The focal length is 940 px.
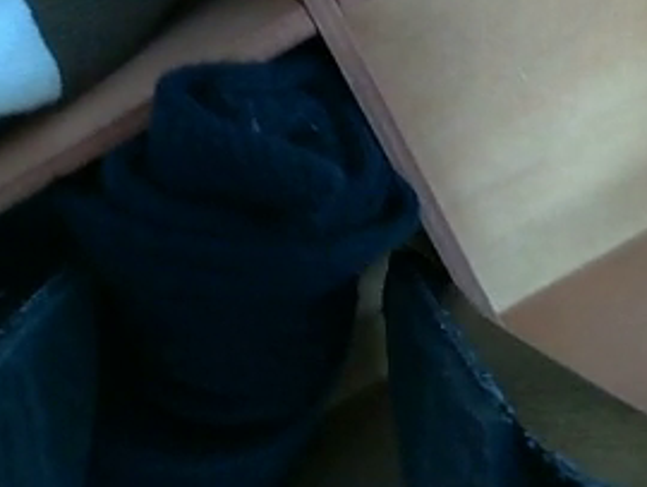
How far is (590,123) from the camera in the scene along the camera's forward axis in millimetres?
177

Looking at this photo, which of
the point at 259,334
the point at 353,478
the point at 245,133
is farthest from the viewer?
the point at 353,478

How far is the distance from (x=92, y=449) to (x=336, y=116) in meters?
0.06

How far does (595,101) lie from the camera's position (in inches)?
6.90

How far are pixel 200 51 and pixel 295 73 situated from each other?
0.53 inches

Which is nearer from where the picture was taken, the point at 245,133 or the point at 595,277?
the point at 245,133

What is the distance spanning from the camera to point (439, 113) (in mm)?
169

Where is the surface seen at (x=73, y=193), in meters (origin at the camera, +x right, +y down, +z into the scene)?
(-0.031, -0.006, 0.116)

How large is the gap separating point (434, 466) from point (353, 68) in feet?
0.16

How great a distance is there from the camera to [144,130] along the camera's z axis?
11.4cm

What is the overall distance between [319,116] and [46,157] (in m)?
0.03

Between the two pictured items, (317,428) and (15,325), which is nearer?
(15,325)

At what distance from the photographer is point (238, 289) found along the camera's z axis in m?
0.12

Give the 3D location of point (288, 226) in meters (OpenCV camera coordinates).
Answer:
(-0.004, -0.002, 0.112)

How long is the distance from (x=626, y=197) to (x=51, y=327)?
0.385 ft

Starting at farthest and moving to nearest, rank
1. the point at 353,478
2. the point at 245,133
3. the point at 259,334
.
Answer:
the point at 353,478
the point at 259,334
the point at 245,133

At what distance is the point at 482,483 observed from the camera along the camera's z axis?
0.278ft

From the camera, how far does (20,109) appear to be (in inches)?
4.68

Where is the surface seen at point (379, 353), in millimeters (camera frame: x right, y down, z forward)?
(11, 21, 185)

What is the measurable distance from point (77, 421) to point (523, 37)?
100 millimetres

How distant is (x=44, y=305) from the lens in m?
0.11

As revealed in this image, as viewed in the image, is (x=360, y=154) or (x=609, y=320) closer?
(x=360, y=154)

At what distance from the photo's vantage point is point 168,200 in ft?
0.36
